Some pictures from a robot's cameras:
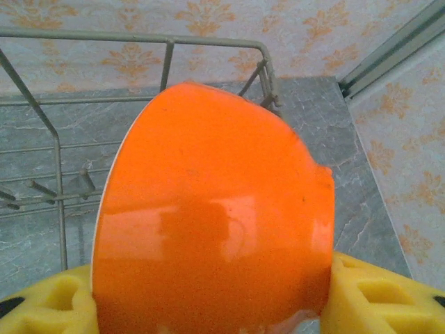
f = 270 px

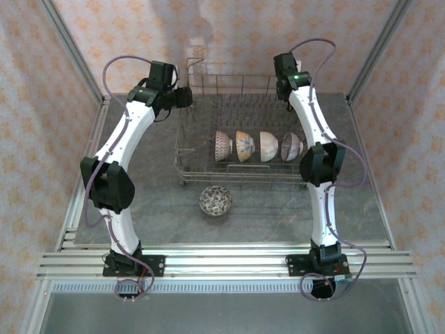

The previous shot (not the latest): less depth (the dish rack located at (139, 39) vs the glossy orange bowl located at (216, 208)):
the glossy orange bowl
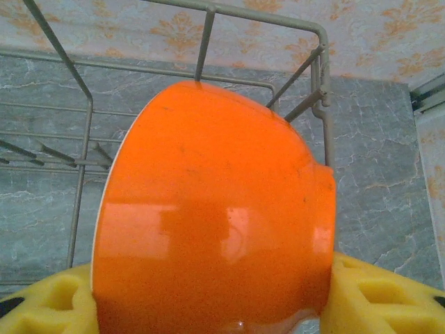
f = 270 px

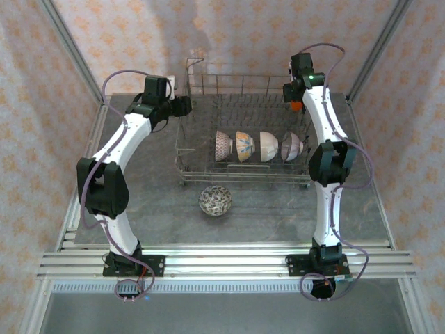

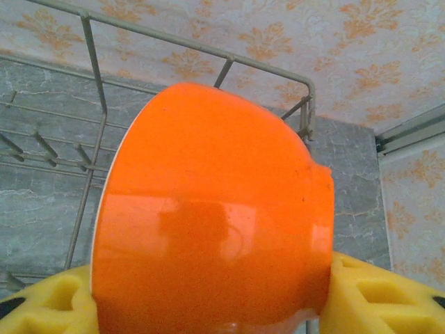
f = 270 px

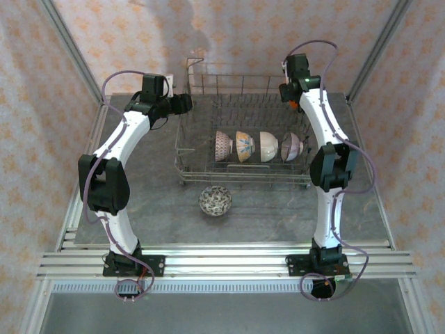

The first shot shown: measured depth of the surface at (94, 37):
14.5 cm
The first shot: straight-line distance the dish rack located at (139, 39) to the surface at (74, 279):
13.0 cm
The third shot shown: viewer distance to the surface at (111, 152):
27.2 cm
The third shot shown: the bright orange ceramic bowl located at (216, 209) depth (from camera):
7.1 cm
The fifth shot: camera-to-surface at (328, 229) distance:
8.0 cm
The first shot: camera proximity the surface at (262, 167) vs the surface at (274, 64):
the surface at (262, 167)
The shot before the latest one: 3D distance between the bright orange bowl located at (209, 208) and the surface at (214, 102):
3.7 cm
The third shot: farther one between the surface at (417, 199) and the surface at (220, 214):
the surface at (417, 199)
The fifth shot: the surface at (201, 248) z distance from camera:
6.8 cm
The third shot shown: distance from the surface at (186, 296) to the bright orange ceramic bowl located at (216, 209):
2.3 cm
